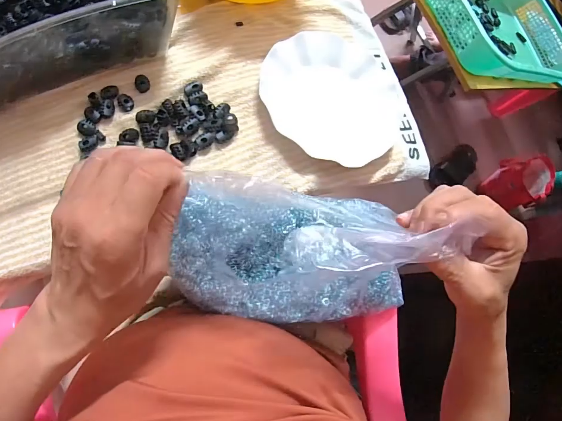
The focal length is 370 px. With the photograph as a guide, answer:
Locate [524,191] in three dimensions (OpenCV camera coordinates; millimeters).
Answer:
(746, -85, 945)

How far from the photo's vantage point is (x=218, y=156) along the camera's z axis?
1.311 ft

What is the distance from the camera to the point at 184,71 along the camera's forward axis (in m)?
0.407

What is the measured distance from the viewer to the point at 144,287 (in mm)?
220

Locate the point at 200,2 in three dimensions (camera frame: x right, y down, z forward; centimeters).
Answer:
(-10.4, -28.9, 43.4)

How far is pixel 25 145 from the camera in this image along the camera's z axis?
1.128 feet

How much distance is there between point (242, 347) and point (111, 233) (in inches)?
6.42

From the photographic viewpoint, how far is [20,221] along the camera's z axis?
33.1 cm

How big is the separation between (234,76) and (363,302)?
303mm

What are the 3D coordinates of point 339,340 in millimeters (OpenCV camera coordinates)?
(74, 159, 429)

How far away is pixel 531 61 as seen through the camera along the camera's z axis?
637mm

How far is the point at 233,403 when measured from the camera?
0.783 feet

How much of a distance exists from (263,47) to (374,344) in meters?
0.405

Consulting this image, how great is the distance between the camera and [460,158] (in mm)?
1091

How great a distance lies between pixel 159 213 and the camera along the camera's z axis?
0.724 ft
